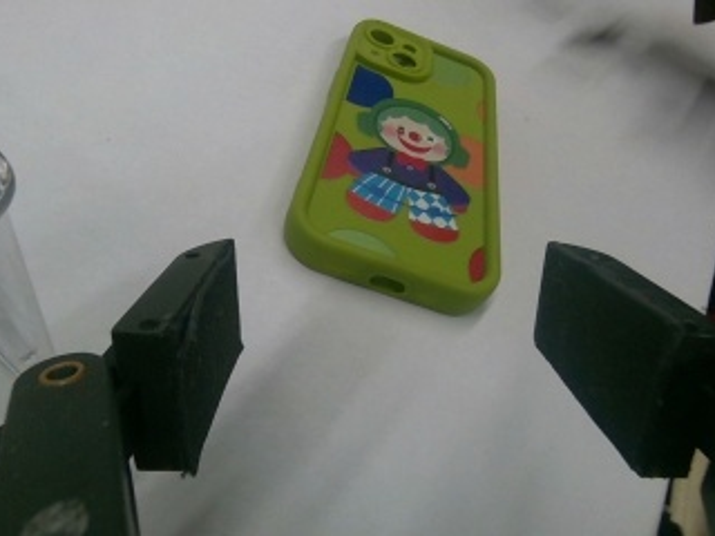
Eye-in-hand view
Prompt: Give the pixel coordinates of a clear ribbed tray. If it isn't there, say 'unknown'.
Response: unknown

Prompt: From the camera's point of view, is the phone more than 9.6 centimetres away? Return a boolean. If it isn't there, say 'unknown'.
Response: true

Prompt: Identify the one closer to the camera: point column 5, row 291 or point column 606, row 45.
Response: point column 5, row 291

